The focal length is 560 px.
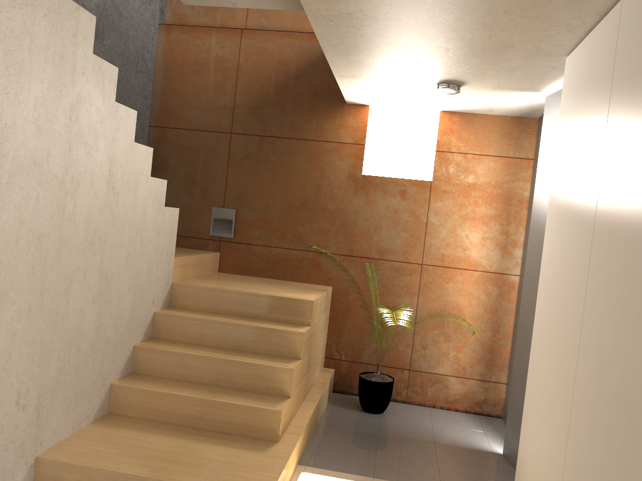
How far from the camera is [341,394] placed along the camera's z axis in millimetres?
4848

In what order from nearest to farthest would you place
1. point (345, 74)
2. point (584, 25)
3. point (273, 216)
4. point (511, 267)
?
point (584, 25), point (345, 74), point (511, 267), point (273, 216)

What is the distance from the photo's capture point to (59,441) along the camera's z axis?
2.85 m

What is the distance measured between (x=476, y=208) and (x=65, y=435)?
11.3 ft

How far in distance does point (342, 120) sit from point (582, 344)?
3090 mm

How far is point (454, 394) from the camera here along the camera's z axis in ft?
15.5

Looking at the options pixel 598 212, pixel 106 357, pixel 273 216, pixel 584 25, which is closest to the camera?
pixel 598 212

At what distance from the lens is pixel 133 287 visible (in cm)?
345

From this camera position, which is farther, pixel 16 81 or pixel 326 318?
pixel 326 318

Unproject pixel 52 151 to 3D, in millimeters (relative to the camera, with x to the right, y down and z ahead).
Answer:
(-1224, -408, 2539)

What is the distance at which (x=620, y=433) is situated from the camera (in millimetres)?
1804

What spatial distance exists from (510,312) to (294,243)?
193 centimetres

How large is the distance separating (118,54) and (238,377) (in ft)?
9.14

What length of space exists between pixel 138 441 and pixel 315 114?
304 centimetres

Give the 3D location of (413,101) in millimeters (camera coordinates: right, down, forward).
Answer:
(744, -1122, 4474)

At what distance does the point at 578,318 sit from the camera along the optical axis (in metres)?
2.34

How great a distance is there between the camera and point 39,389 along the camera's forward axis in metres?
2.63

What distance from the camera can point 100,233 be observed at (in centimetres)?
301

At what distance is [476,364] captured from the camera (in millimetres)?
4696

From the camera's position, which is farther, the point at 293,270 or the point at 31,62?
the point at 293,270

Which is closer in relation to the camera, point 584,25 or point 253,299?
point 584,25

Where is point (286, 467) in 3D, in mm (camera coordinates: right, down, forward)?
(-179, 1192, 2917)

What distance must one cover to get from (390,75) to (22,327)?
271cm
